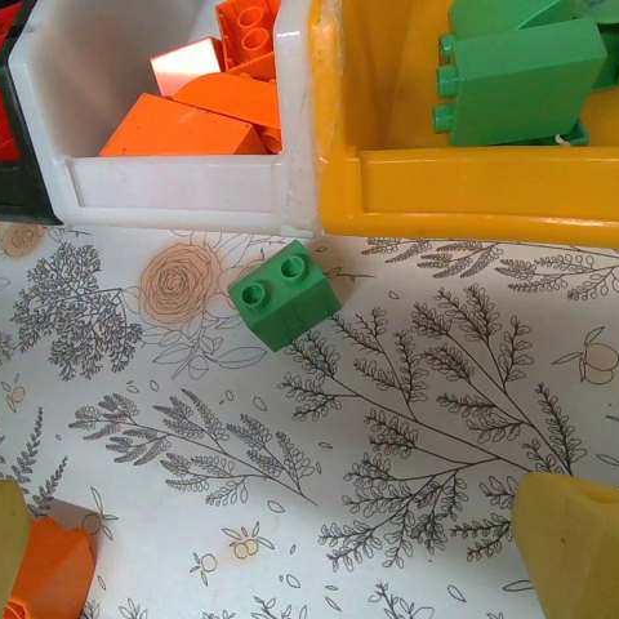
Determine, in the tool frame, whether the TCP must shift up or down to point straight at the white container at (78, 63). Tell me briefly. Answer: Move the gripper up.
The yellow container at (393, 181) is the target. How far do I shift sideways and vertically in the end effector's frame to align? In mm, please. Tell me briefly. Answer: Shift 40 mm right and 41 mm up.
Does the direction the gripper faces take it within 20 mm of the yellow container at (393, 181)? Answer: no
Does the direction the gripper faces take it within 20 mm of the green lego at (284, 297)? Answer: yes
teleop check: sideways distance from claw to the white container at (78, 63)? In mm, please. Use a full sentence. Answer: Measured sideways from the fingers, the position of the white container at (78, 63) is 78 mm left.
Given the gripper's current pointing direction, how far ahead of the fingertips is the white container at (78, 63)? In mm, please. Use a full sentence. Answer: Only counting the approach direction, the white container at (78, 63) is forward of the fingertip plane by 165 mm.
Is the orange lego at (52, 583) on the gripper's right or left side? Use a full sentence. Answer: To grasp the orange lego at (52, 583), the jaws have to slide left.
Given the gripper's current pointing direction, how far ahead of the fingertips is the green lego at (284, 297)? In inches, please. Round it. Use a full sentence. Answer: Measured along the approach axis, the fingertips are short of the green lego at (284, 297) by 3 in.
